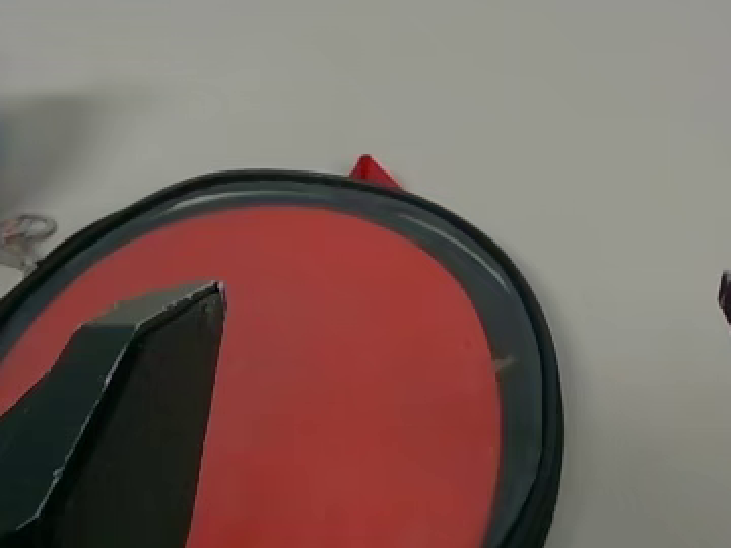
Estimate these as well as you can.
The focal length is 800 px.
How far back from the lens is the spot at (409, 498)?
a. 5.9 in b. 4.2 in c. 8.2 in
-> c.
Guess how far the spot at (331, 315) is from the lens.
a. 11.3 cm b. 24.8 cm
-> b.
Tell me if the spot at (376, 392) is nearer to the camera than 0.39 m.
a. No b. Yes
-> b.
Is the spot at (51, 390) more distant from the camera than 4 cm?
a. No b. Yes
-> b.
